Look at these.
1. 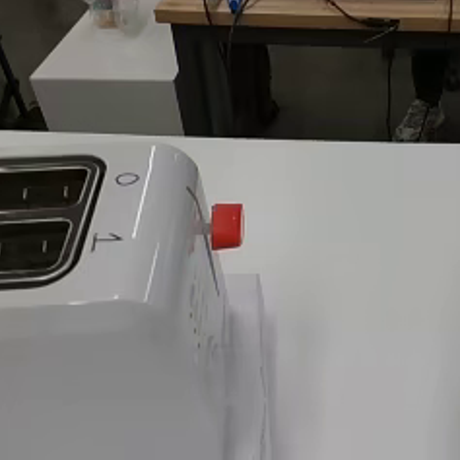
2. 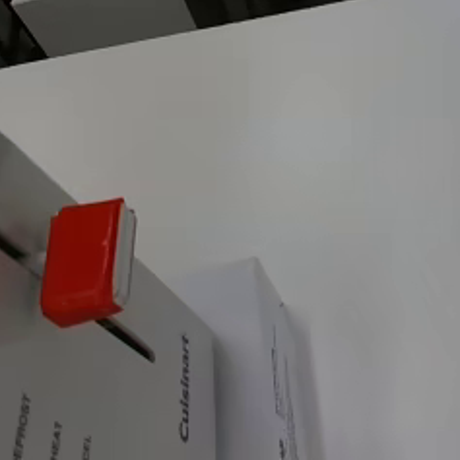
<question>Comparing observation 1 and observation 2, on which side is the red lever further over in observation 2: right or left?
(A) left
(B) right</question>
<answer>A</answer>
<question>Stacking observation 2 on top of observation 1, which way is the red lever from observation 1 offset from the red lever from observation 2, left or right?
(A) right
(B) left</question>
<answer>A</answer>
